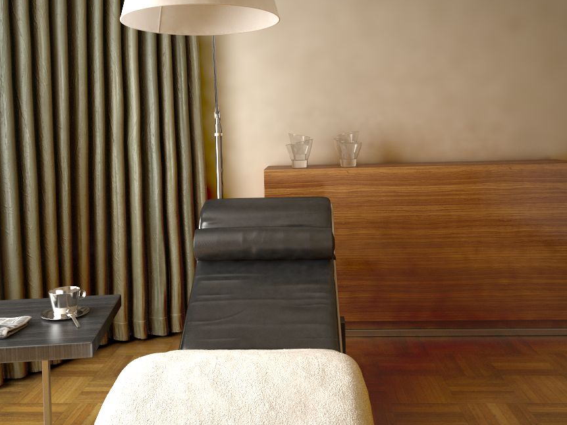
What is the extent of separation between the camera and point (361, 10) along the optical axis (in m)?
3.36

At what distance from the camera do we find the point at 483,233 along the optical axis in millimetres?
3065

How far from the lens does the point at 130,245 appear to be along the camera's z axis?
3121 mm

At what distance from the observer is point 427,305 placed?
123 inches

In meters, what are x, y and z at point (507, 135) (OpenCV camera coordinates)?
(1.32, -0.46, 3.42)

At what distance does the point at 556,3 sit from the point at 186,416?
3.16m

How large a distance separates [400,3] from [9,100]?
86.8 inches

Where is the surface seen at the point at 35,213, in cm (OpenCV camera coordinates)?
(-114, 0, 267)

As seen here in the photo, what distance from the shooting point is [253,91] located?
344cm

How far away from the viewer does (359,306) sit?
3.14m

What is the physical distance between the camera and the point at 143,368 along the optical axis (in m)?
1.48

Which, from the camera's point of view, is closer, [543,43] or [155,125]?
[155,125]

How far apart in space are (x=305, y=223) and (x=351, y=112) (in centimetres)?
120

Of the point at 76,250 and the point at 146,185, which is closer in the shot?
the point at 76,250

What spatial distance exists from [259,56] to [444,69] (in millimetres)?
1100

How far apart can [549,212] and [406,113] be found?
949 millimetres

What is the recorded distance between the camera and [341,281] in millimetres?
3128

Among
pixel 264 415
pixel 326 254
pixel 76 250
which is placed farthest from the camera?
pixel 76 250

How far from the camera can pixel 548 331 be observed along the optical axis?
3.13m

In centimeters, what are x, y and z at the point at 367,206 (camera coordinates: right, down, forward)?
(44, -3, 307)

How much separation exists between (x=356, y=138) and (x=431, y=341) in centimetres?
112

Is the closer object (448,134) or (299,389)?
(299,389)

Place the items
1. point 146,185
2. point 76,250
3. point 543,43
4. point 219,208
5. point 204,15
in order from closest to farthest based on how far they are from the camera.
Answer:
point 204,15, point 219,208, point 76,250, point 146,185, point 543,43
